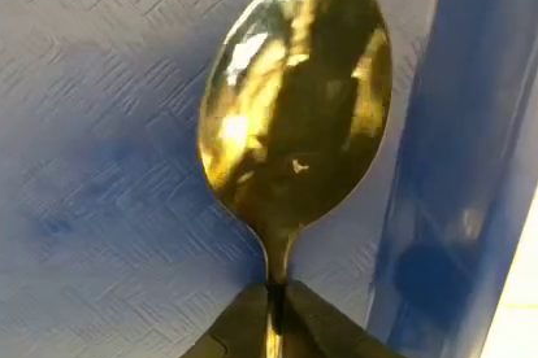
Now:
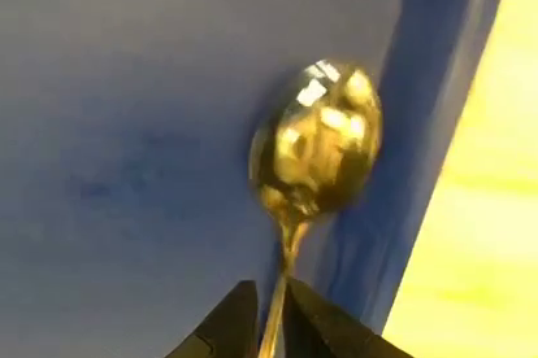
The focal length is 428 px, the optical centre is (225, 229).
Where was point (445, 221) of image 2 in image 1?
out of view
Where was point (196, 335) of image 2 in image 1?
on the gripper
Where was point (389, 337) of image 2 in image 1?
out of view
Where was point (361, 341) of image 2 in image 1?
on the gripper
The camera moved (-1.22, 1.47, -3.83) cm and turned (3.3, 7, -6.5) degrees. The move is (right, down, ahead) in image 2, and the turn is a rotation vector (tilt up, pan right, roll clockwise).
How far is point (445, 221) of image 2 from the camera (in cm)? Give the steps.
Match in image 1: out of view, so can't triangulate
Estimated depth ≈ 14.9 cm
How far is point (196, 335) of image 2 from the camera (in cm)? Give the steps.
Match in image 1: it moves with the camera, so can't triangulate
Estimated depth ≈ 7.6 cm
